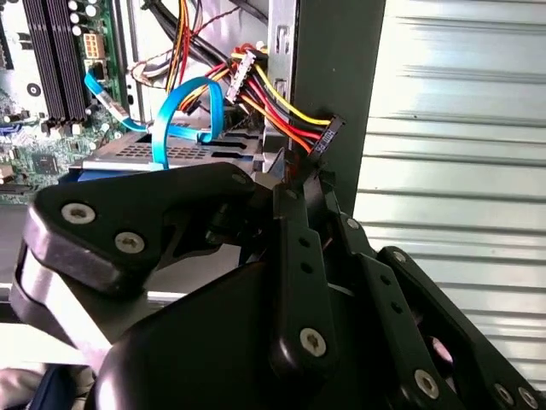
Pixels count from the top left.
Could you work out the distance between the surface at 234,305 and the disk near 183,154 in cm? Digits only.
Answer: 16.4
Quick one: the black power plug near 328,137 nearer the lens than the disk near 183,154? (yes/no)
Answer: yes
What depth would a depth sensor at the camera report for the surface at 234,305 in cm? Digits only.
Answer: 7.4
Does the surface at 315,84 fall at a range of less than 7 cm from the camera? (yes/no)
Answer: no
